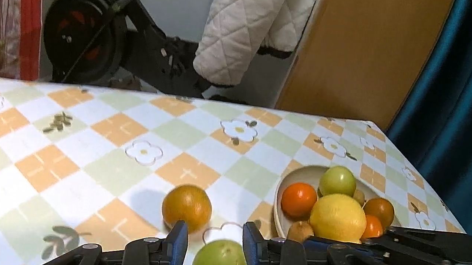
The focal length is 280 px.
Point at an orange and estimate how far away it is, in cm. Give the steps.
Position in the image: (186, 208)
Endpoints: (161, 205), (212, 211)
Size in the image = √((212 - 161)² + (211 - 205)²) = 51 px
True size ≈ 4.4 cm
Distance = focal length × true size / size in the image = 280 × 4.4 / 51 = 24.2 cm
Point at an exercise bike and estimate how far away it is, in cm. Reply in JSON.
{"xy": [90, 35], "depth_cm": 98.7}
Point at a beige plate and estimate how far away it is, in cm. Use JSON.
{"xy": [279, 204], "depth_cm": 28.6}
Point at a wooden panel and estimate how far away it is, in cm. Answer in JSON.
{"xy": [379, 23], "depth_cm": 50.9}
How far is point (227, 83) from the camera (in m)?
0.829
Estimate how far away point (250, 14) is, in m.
0.680
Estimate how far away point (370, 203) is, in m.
0.308
